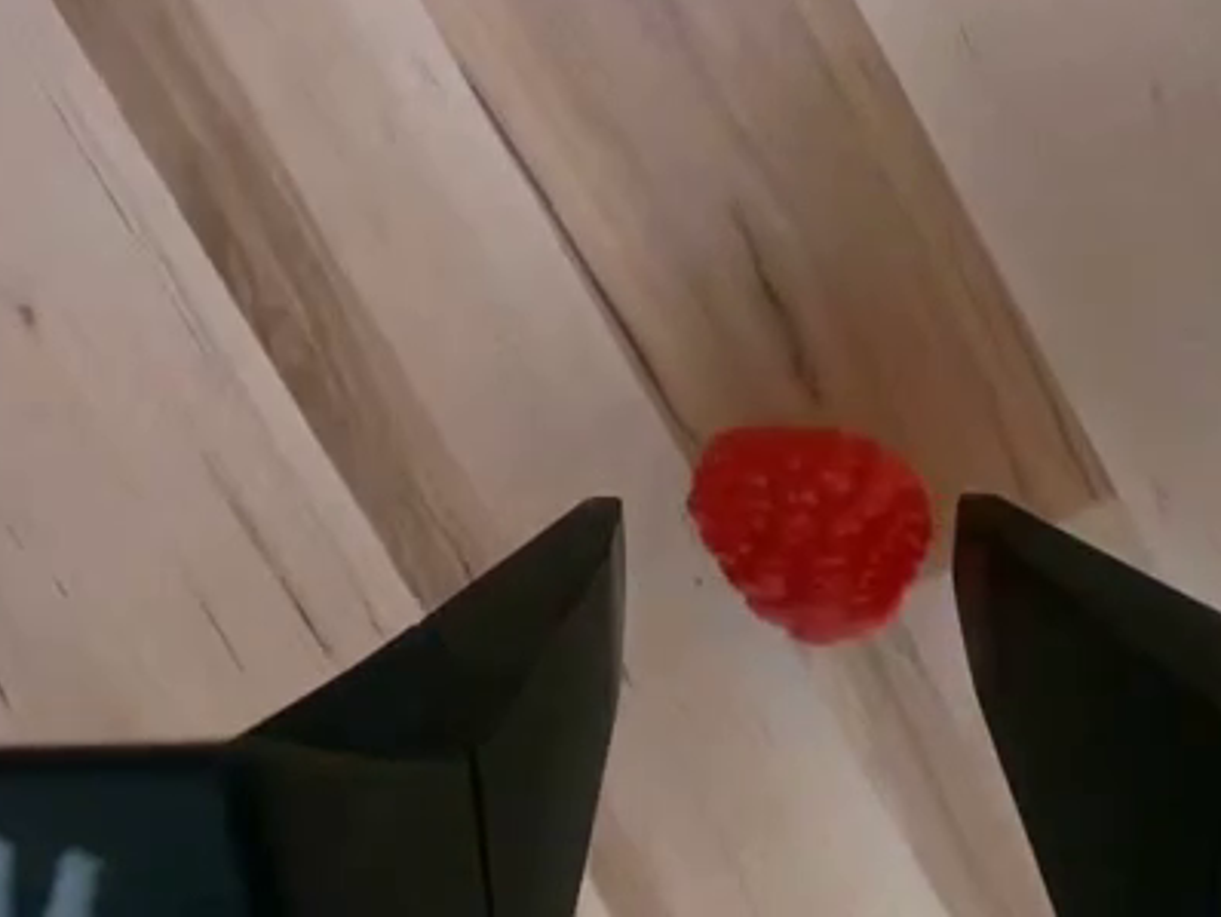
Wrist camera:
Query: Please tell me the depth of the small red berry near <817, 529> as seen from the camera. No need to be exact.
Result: ~10 cm
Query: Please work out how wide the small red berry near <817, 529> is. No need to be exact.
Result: ~3 cm
